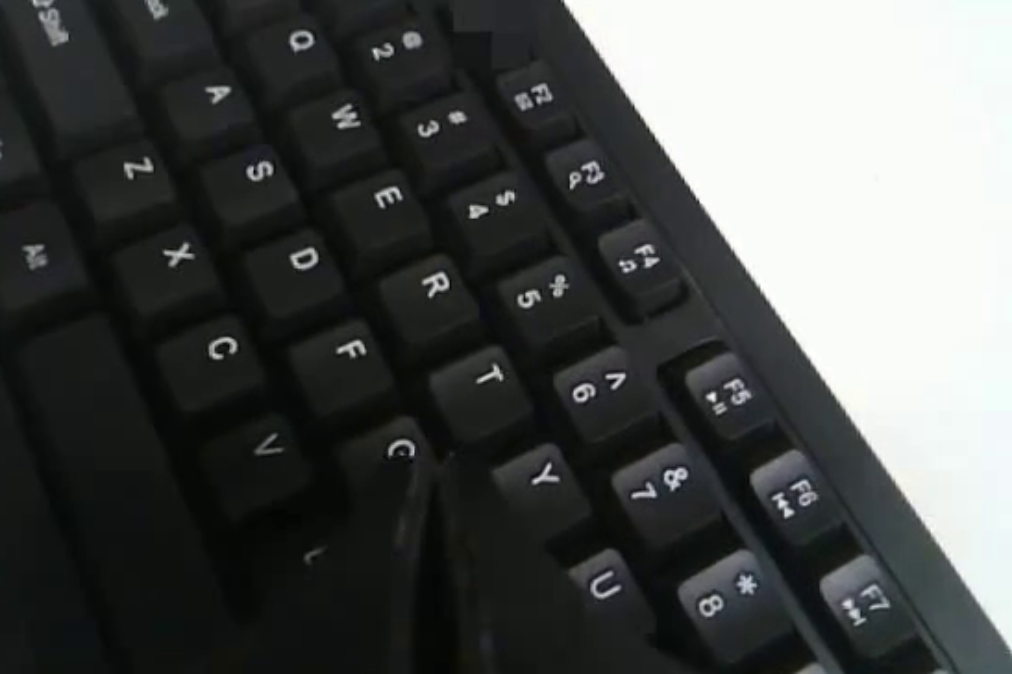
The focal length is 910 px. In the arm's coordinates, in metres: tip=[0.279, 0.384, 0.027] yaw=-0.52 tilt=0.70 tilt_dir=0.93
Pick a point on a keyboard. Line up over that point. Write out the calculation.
Keyboard: at (237, 204)
Where the gripper would land: (412, 579)
Gap right in the picture ≈ -0.032 m
Gap up in the picture ≈ 0.062 m
Picture right, in the arm's axes = (cos(yaw), sin(yaw)) = (cos(-0.52), sin(-0.52)) = (0.868, -0.497)
Picture up, in the arm's axes = (-sin(yaw), cos(yaw)) = (0.497, 0.868)
Move = gap right × picture right + gap up × picture up = -0.032 × (0.868, -0.497) + 0.062 × (0.497, 0.868) = (0.003, 0.070) m
Target = tip + move = (0.279, 0.384) + (0.003, 0.070) = (0.282, 0.454) m
Distance to move = √(0.003² + 0.070²) = 0.070 m
Lined up to begin with (within 0.02 m)? 0.070 ≥ 0.02, so no
